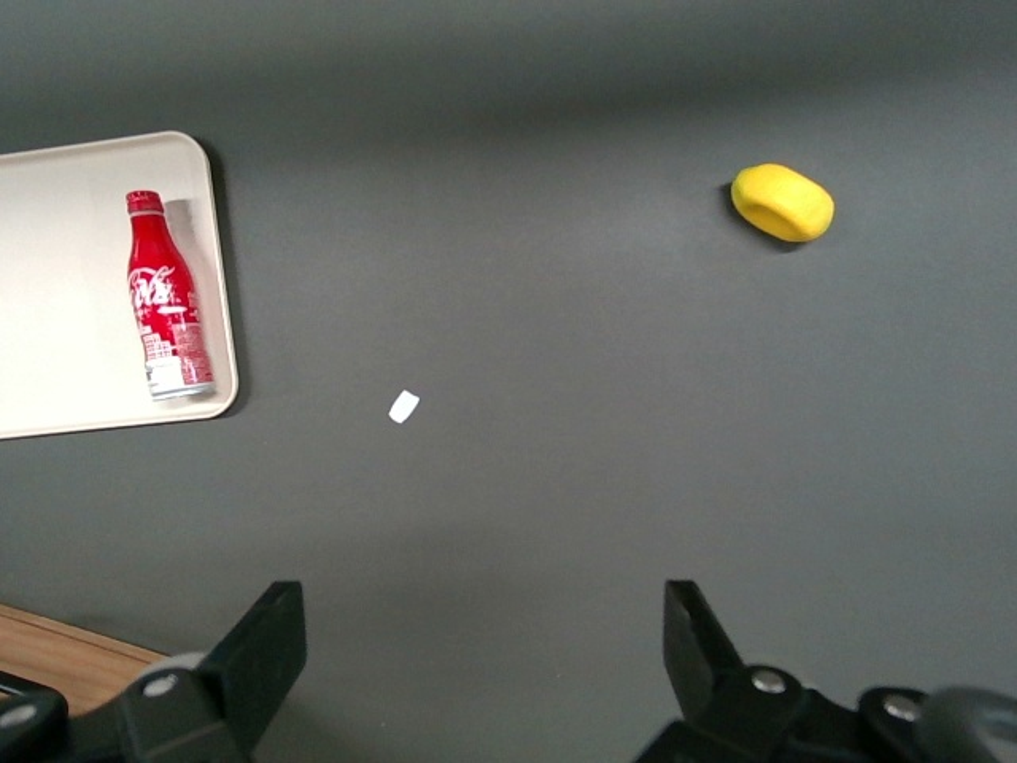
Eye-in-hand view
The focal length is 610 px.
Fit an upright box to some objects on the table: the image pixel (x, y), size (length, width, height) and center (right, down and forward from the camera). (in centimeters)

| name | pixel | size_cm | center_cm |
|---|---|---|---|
| yellow lemon | [776, 199] | [8.1, 4.7, 5.2] | [22.4, -14.7, 50.8] |

